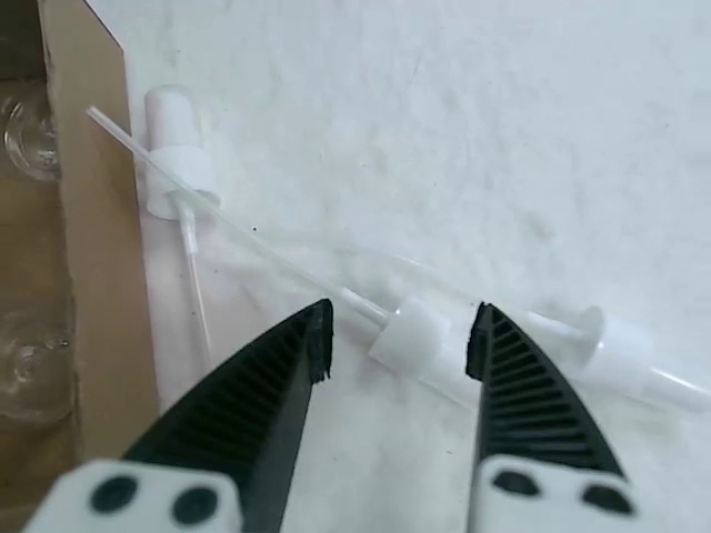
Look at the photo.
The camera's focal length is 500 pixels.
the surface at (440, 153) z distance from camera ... 18.6 centimetres
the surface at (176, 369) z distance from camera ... 17.1 centimetres
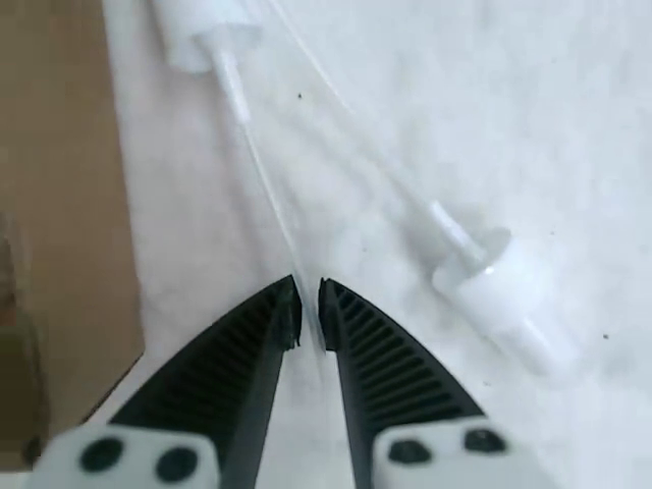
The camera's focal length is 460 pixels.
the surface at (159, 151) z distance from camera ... 12.9 centimetres
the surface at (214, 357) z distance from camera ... 10.0 centimetres
